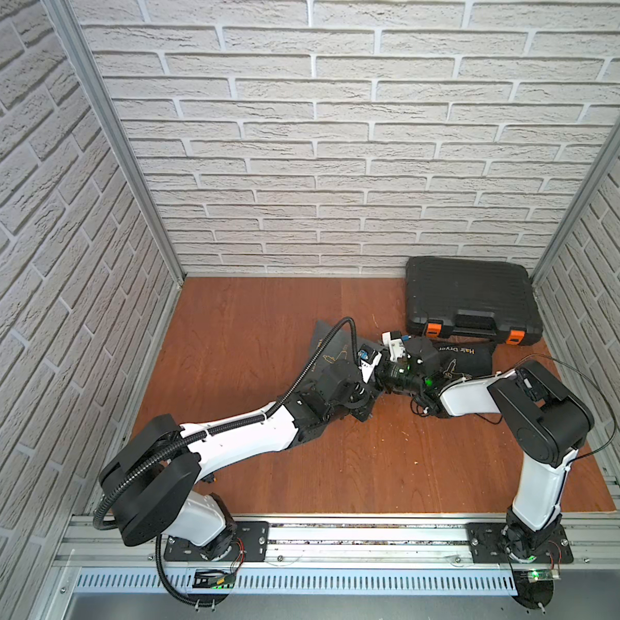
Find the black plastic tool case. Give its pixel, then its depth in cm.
(500, 292), 112.5 cm
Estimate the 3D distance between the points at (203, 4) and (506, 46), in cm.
60.2
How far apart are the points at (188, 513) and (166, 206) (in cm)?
84.2
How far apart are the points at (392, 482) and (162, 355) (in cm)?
68.9
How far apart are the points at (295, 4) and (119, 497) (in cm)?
86.4
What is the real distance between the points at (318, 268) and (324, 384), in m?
0.665
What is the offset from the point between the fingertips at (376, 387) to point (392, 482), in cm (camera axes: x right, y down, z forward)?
3.6, 21.0, -0.5
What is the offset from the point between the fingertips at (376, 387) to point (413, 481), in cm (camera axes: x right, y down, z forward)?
8.1, 20.8, -0.7
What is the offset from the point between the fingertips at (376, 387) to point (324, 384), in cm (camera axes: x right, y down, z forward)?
-10.8, -4.5, -20.1
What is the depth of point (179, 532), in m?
0.552
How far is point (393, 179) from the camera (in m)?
1.004
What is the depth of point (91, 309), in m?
0.828
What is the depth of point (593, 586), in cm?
71.9
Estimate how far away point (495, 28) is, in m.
0.740
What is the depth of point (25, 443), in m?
0.658
